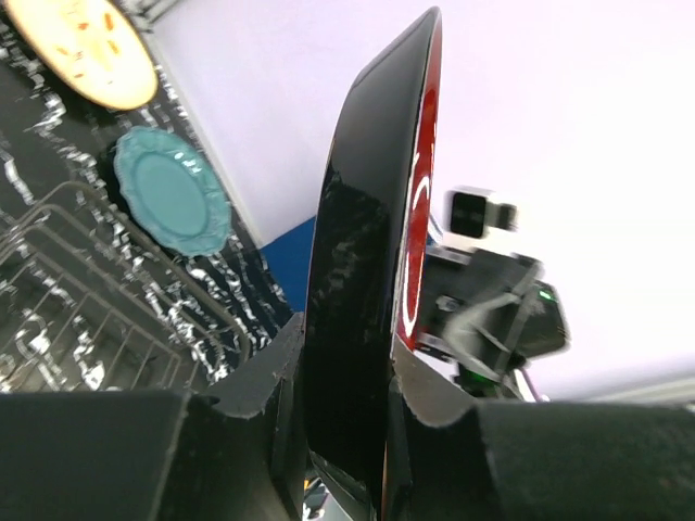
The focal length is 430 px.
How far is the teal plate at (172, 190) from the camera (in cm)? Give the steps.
Physical span ≈ 20.3 cm
Edge pixels: (124, 136), (221, 249)
Apparent span = √((221 − 124)² + (249 − 136)²) = 149 px
Depth = focal length × physical span / apparent span = 430 × 20.3 / 149 = 58.6 cm
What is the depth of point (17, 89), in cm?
47.4
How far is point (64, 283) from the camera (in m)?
0.441
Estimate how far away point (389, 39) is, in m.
0.701
